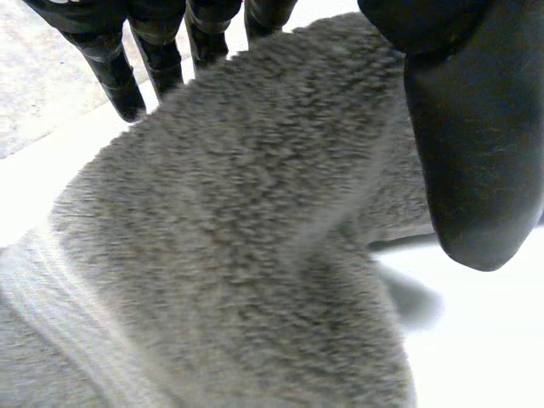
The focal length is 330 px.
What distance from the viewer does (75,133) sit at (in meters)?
0.530

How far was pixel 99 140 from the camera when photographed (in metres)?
0.477

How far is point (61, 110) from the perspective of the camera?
1.895 ft

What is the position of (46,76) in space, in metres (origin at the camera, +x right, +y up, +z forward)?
(-0.377, 0.218, 0.551)

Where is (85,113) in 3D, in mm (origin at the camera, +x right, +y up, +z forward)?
(-339, 169, 599)

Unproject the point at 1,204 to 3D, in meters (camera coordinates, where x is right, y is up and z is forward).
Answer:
(-0.331, 0.003, 0.404)

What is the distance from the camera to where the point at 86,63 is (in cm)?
58.1

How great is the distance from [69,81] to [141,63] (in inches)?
5.21

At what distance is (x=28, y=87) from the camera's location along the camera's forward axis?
539 mm

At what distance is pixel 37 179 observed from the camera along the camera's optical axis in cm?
43.2

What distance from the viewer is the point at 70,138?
52.2cm

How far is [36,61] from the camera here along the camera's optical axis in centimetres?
53.7

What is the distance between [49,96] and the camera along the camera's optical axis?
0.561 metres
